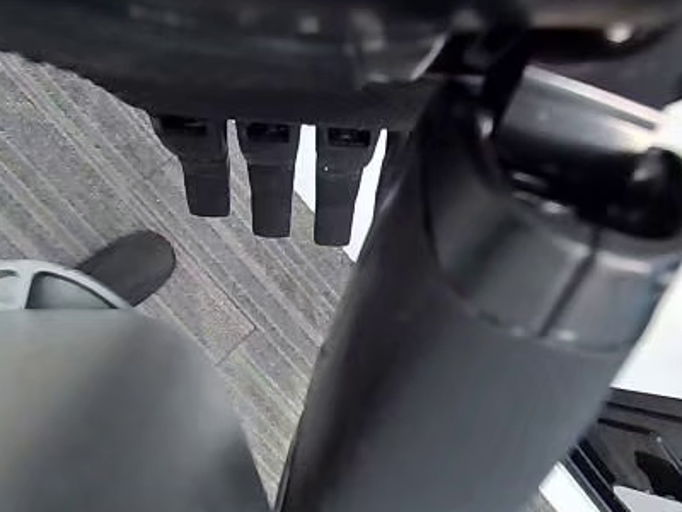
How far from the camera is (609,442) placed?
527mm

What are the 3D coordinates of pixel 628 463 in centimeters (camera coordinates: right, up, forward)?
(28.5, -20.6, 52.7)

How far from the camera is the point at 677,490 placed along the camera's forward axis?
481 millimetres

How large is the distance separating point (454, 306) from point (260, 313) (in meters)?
0.56

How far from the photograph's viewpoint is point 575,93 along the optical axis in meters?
0.05

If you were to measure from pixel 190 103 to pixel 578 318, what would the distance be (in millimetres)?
61

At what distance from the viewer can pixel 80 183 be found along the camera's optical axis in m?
0.53

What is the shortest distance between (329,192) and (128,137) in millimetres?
487

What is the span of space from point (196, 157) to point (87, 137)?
479mm

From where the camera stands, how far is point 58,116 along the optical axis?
52.9 centimetres

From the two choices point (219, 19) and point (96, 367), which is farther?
point (96, 367)

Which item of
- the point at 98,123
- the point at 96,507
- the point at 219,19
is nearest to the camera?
the point at 219,19

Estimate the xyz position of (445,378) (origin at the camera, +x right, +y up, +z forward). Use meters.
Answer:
(0.011, -0.013, 0.056)

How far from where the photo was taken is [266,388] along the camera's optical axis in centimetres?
59.2

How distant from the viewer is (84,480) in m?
0.13

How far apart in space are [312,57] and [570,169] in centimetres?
3.0

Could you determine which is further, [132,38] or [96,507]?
[96,507]

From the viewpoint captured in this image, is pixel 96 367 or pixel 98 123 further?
pixel 98 123

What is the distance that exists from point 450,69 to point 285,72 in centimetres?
1.9

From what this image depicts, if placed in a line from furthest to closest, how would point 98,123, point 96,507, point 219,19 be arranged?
1. point 98,123
2. point 96,507
3. point 219,19

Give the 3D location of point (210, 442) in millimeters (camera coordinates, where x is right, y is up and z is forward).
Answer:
(-29, -41, 114)

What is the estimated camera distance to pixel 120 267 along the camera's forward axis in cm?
52.4

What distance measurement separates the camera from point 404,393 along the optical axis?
0.06 meters
